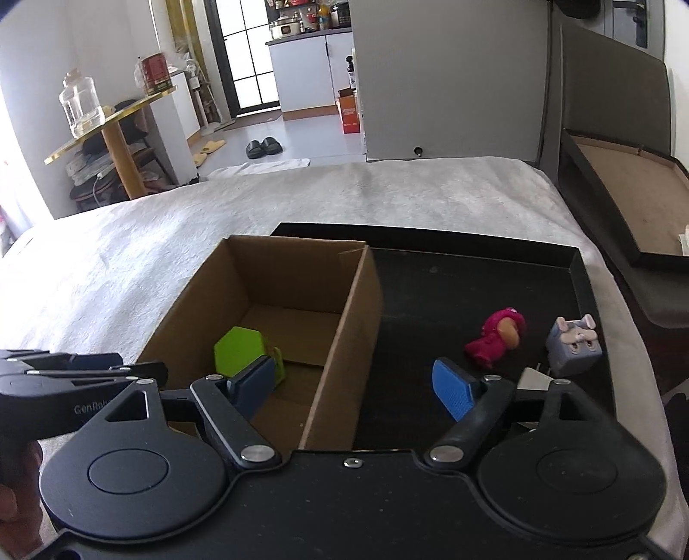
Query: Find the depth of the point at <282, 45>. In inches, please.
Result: It's roughly 75 in from the lens.
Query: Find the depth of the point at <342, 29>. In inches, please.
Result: It's roughly 71 in from the lens.
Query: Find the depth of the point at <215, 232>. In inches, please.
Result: It's roughly 20 in from the lens.
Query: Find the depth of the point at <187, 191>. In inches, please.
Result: It's roughly 25 in from the lens.
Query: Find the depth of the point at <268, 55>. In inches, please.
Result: It's roughly 90 in from the lens.
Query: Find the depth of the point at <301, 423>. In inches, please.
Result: It's roughly 10 in from the lens.
